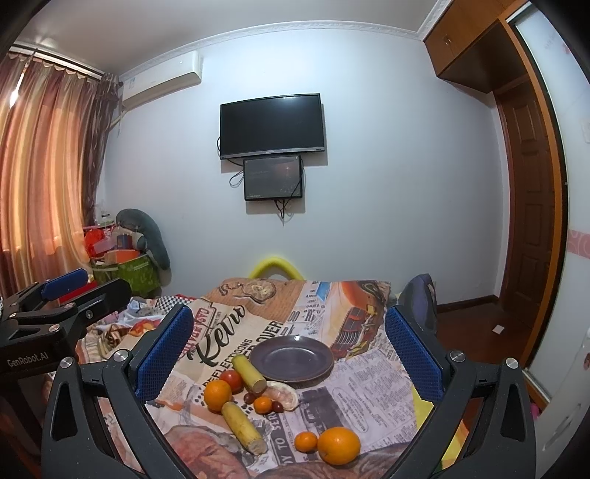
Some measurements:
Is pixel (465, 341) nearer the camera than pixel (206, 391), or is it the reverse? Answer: Pixel (206, 391)
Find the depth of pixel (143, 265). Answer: 1533 millimetres
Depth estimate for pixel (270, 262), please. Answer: 1620 millimetres
